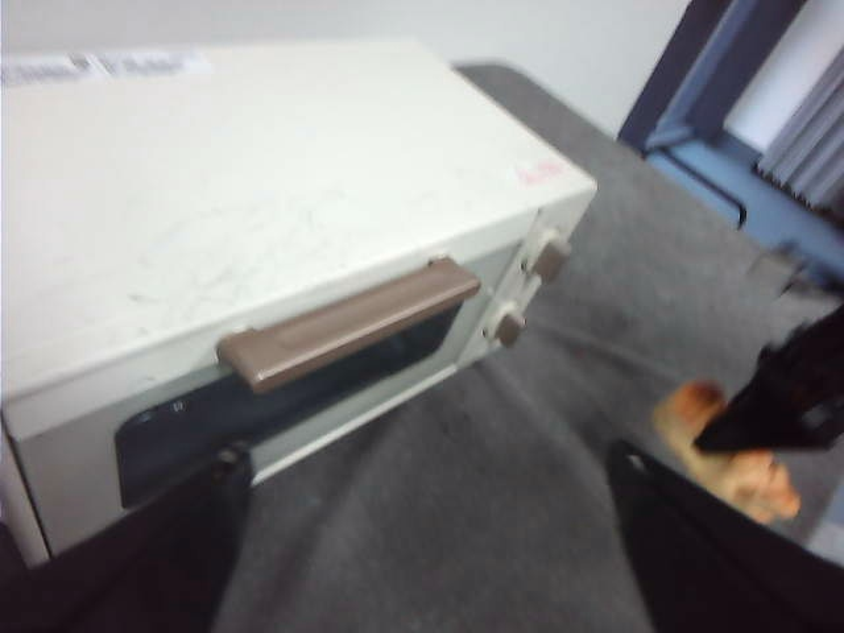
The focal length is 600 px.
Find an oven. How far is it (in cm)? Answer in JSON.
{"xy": [265, 224], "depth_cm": 27.6}
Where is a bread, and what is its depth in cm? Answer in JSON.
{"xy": [732, 455], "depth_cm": 41.8}
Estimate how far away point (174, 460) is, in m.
0.299
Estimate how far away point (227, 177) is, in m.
0.291
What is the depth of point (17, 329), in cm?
20.5
